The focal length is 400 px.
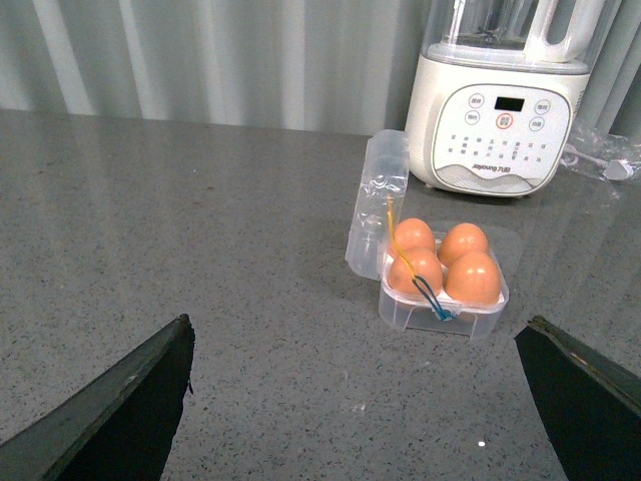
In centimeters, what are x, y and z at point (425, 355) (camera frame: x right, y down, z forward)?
(8.1, 8.3, 30.7)

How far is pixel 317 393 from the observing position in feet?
0.899

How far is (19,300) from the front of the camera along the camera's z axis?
33.9cm

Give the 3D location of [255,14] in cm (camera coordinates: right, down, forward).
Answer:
(-11.0, -40.0, 68.4)

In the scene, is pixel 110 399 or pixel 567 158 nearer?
pixel 110 399

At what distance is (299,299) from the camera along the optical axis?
356 millimetres

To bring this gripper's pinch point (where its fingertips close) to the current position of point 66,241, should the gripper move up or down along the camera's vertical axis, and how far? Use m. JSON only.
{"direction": "up", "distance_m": 0.027}

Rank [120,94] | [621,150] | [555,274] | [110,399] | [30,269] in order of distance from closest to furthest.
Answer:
1. [110,399]
2. [30,269]
3. [555,274]
4. [621,150]
5. [120,94]

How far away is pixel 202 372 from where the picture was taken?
0.936ft

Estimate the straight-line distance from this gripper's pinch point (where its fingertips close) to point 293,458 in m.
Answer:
0.171

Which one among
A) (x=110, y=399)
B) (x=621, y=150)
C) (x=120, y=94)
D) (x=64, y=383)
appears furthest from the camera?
(x=120, y=94)

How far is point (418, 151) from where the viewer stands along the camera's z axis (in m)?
0.536

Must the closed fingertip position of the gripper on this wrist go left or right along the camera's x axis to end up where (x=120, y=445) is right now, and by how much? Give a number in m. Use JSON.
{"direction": "left", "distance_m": 0.044}

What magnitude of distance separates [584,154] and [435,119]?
36.4 centimetres

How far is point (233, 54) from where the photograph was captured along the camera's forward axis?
0.721 metres

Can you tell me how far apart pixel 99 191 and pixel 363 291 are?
0.376 metres

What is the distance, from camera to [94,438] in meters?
0.062

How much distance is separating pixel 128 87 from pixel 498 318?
779mm

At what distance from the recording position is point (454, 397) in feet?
0.907

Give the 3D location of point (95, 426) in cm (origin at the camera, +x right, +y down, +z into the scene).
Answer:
(-3.6, 2.9, 6.3)

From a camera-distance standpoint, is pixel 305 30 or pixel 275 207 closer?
pixel 275 207

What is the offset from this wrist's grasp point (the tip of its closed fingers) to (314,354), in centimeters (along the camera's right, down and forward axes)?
(-1.3, 6.0, 20.2)

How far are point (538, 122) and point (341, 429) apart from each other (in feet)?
1.364

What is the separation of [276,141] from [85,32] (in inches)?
15.86

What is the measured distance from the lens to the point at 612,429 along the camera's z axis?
7.3 cm

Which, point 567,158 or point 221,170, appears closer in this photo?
point 221,170

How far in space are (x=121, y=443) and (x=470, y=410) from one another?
9.93 inches
